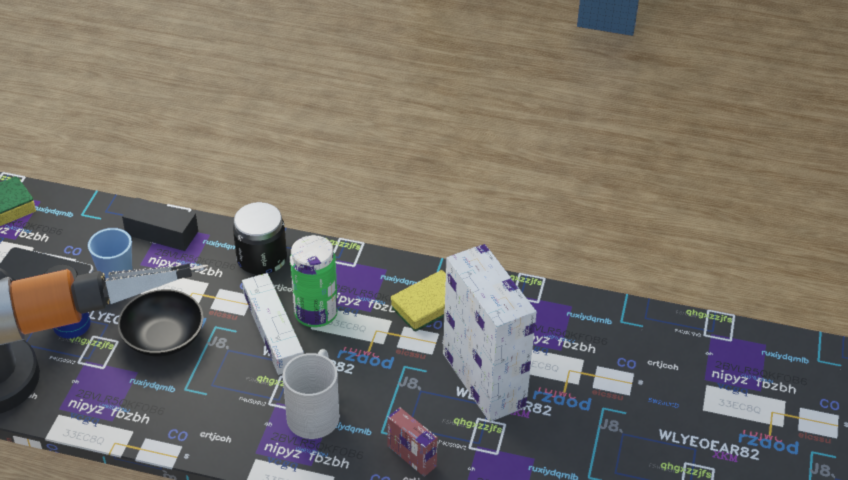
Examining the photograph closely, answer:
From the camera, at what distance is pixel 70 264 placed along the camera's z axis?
91.22 inches

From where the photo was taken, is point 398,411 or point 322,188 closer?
point 398,411

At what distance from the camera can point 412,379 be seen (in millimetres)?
2163

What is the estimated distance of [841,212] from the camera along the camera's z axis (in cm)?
356.0

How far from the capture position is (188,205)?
3.54 meters

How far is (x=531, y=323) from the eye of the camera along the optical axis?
1.98 meters

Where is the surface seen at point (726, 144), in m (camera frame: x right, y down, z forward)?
(0.824, -0.260, 3.743)

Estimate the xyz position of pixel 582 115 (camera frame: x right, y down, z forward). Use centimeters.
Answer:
(44.1, -34.6, 382.1)

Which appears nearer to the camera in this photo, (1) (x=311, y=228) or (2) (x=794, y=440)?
(2) (x=794, y=440)

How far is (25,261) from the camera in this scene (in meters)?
2.32

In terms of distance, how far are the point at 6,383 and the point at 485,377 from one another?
0.73 meters

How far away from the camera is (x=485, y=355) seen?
6.650 ft

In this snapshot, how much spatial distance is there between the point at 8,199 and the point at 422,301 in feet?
2.48

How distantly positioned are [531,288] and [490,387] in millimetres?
299

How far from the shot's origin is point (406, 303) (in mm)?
2239

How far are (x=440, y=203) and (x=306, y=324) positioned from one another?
1.38 meters

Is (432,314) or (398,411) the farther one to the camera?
(432,314)

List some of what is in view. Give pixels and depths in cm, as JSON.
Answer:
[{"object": "bowl", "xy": [160, 322], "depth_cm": 223.4}]
